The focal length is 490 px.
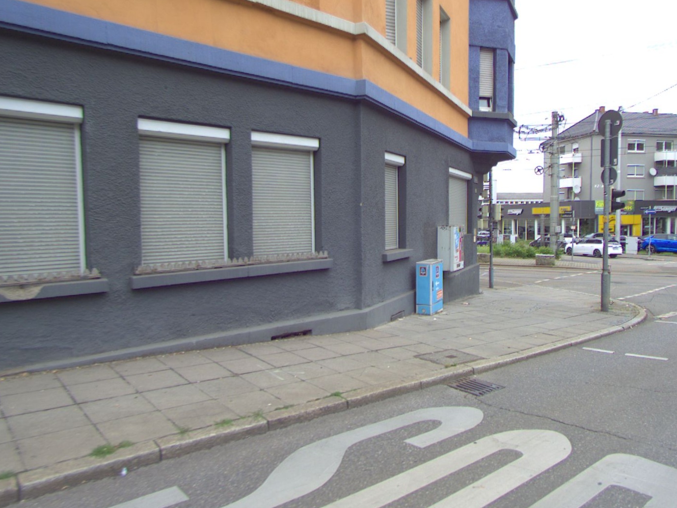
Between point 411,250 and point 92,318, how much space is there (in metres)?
5.97

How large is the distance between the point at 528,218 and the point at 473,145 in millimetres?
60753

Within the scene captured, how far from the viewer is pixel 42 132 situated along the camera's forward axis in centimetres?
516

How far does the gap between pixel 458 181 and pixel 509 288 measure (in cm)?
605

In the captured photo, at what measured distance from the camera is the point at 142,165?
5.86 m

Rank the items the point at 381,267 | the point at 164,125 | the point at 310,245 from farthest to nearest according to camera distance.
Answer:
the point at 381,267 > the point at 310,245 > the point at 164,125

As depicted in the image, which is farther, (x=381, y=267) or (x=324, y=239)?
(x=381, y=267)

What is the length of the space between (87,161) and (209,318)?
229 cm

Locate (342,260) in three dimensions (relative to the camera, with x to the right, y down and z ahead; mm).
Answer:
(66, 99, 7687)

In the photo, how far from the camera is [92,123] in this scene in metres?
5.31

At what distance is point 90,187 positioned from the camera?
5.34 metres

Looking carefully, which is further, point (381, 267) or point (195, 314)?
point (381, 267)

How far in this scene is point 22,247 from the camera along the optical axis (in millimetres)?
5151

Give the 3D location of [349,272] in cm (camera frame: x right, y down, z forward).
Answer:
(18, 29, 784)

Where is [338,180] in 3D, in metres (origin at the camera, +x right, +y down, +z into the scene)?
(0.01, -1.10, 7.57)

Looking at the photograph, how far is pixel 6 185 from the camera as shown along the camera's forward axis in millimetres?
5019

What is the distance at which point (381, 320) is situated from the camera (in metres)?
8.34

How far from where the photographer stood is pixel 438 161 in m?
11.3

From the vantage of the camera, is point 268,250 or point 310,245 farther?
point 310,245

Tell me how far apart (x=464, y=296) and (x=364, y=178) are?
6.54 m

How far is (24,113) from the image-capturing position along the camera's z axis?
497 cm

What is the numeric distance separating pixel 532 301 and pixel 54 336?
1107cm

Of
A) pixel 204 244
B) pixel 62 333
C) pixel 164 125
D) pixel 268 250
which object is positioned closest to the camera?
pixel 62 333
